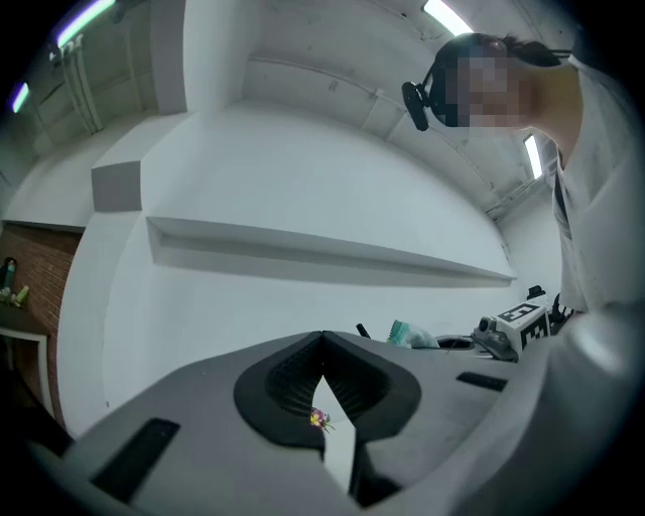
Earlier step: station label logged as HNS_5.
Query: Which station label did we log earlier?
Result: HNS_5
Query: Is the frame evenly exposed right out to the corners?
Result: No, the corners fall off to black from the fisheye lens.
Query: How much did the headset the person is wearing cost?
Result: The photo can't tell us what it cost.
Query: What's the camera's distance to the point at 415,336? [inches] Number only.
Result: 6.3
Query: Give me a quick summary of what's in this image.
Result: A fisheye view from a gripper shows a white piece with a colorful flower design between its black jaws, with a person wearing head-mounted gear on the right and a white-walled room behind.
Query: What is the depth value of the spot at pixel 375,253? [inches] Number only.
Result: 31.7
